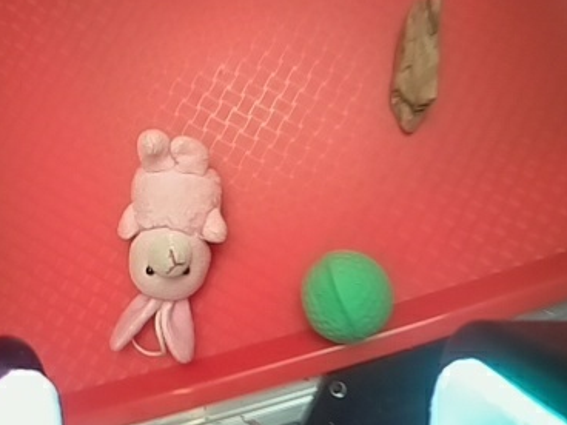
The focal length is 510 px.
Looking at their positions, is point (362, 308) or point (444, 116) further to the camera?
point (444, 116)

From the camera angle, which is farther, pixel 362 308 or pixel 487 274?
pixel 487 274

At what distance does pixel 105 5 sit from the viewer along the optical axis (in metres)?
0.260

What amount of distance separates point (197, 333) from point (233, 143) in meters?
0.098

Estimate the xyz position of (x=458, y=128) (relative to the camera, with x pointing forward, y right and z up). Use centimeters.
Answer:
(26.6, 9.0, 4.3)

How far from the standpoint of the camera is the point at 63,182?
25.5 cm

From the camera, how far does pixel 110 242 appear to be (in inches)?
10.06

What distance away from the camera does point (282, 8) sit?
0.264 m

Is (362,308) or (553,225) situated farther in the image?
(553,225)

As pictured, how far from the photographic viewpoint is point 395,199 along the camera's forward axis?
264 millimetres

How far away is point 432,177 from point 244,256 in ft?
0.339

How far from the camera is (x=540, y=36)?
270 millimetres

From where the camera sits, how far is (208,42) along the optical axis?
0.859 feet

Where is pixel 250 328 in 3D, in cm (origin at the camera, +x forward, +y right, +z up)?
(25.8, -1.6, -5.8)

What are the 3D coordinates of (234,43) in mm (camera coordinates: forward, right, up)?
(262, -25, 89)

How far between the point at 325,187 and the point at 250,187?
0.126ft

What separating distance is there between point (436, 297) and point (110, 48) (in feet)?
0.694

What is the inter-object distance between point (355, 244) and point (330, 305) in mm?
45

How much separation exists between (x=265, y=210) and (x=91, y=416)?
5.20 inches

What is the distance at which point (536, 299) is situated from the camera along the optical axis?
25.3 centimetres

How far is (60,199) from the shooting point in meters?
0.255
